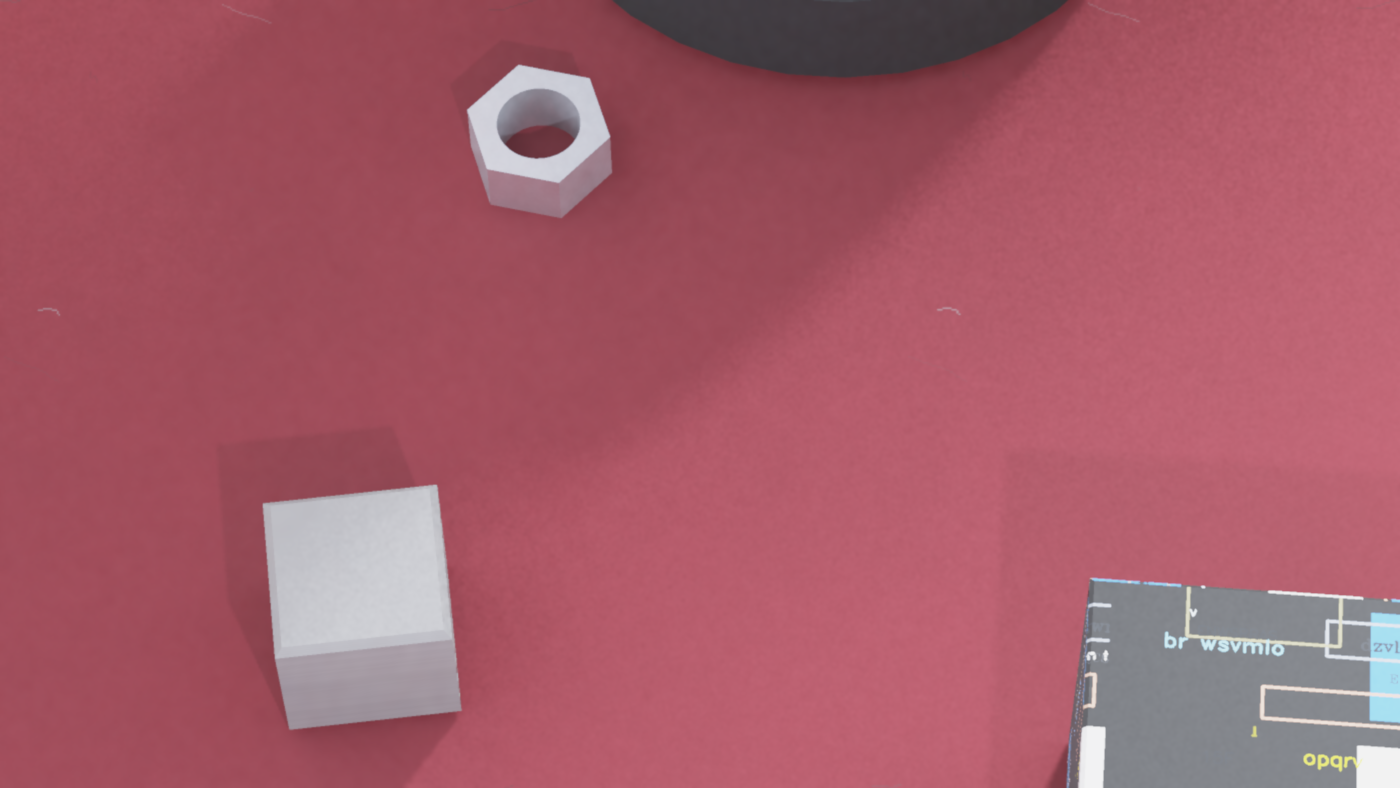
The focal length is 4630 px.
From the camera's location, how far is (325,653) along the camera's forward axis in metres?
0.852

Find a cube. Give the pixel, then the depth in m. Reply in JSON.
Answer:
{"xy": [361, 607], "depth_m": 0.855}

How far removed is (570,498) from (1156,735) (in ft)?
0.493

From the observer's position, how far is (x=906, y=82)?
3.120ft

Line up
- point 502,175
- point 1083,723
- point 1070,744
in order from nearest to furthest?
point 1083,723 → point 1070,744 → point 502,175

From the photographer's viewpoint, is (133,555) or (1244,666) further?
(133,555)

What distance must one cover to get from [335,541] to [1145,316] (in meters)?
0.173

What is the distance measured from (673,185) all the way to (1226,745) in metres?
0.197

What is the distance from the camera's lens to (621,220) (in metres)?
0.935

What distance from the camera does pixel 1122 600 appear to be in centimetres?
81.6

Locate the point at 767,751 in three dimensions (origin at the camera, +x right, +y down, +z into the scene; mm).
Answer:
(13, 68, 876)

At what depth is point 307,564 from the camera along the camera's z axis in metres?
0.860

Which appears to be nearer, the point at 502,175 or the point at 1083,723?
the point at 1083,723

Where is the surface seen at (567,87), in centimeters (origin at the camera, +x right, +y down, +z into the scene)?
(-2.7, -6.2, 93.5)

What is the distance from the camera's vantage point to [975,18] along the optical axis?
0.939m

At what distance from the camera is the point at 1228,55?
95.4 cm

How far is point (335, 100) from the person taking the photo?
951 millimetres

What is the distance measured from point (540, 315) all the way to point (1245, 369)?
141 mm
